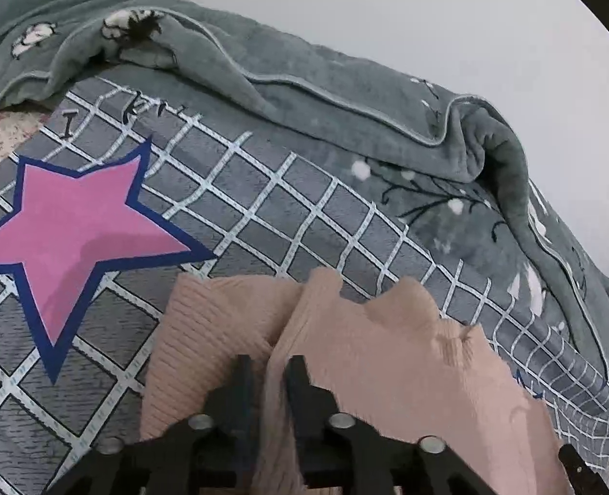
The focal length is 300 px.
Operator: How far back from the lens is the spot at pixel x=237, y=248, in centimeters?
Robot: around 19.5 centimeters
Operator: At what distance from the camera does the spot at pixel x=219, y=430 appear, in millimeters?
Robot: around 66 millimeters
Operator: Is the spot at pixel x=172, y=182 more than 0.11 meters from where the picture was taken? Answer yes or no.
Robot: yes
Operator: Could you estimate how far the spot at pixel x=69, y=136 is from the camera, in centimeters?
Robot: around 18.4 centimeters
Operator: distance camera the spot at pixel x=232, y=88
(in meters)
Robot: around 0.250 meters
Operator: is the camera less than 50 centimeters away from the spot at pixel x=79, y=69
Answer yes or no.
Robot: yes
